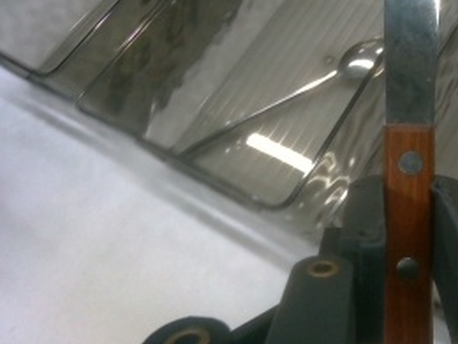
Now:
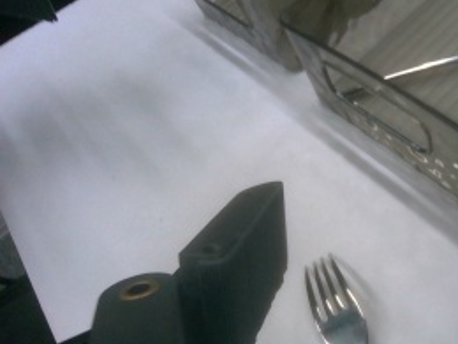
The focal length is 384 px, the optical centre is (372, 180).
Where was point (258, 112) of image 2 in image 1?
[104, 186]
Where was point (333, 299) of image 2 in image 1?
out of view
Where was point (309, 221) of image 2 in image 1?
[170, 294]
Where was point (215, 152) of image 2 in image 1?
[65, 240]
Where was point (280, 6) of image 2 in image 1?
[88, 80]
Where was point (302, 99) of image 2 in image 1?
[148, 163]
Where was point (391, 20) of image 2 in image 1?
[224, 62]
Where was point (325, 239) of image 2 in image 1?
[188, 309]
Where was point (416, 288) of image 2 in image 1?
hidden
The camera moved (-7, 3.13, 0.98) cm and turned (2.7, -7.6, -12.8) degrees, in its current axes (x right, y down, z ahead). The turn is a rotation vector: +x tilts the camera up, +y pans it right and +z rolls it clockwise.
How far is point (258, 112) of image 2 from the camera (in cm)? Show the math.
In image 1: (104, 186)
Lens distortion: small
Without the rotation = (104, 186) rotated by (-2.7, 7.6, 12.8) degrees = (177, 153)
Parallax in x = 177 - 258 = -81 px
Pixels from centre = 177 - 372 = -195 px
Depth = (focal length × move right - pixels from centre × move ahead) / parallax = (384 × (-7) - (-195) × 0.98) / (-81) = (-2688 - (-191.1)) / (-81) = -2496.9 / (-81) = 30.8 cm
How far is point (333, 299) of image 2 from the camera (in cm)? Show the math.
In image 1: out of view, so can't triangulate
Estimated depth ≈ 21.1 cm
